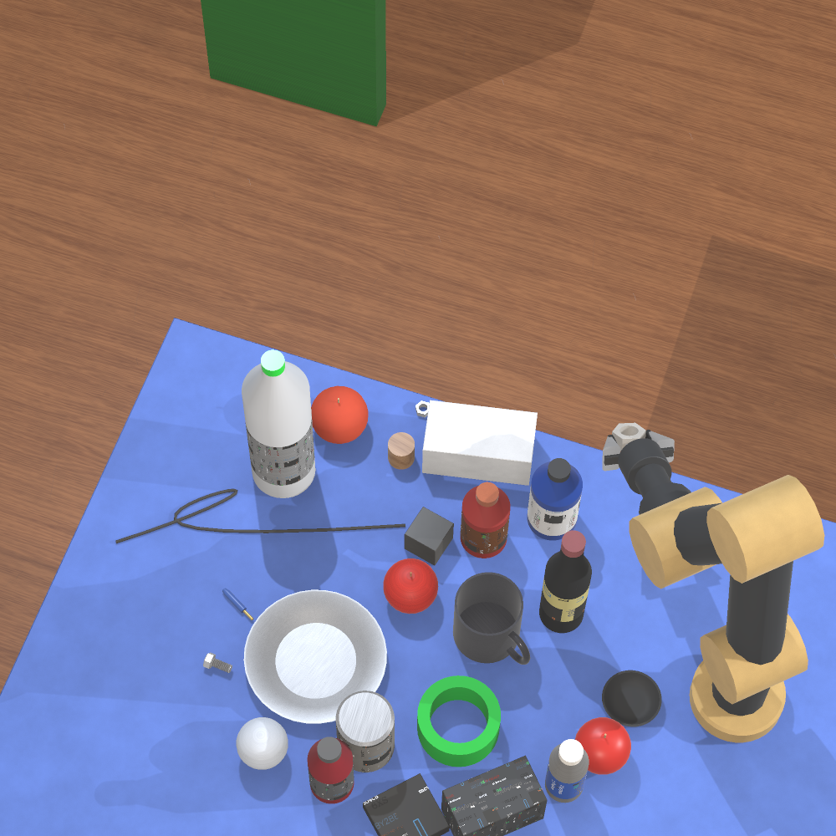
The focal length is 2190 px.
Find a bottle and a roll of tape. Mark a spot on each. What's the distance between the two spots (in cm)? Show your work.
Bottle: pixel (279, 426), depth: about 282.8 cm
Roll of tape: pixel (465, 693), depth: about 285.8 cm
Difference in the image plane: about 42.3 cm
Depth difference = 285.8 - 282.8 = 3.0 cm
Straight-line distance = sqrt(difference in the image plane^2 + depth difference^2) = sqrt(42.3^2 + 3.0^2) = 42.4 cm
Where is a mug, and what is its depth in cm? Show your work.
Pixel: (489, 619)
Opposite edges: (491, 573), (491, 662)
Apparent size = 662 - 573 = 89 px
Actual size: about 12.1 cm
Depth = focal length * actual size / apparent size = 2190 * 12.1 / 89 = 297.7 cm
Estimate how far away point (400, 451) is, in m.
3.007
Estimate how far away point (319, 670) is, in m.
2.897
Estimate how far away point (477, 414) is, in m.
2.999
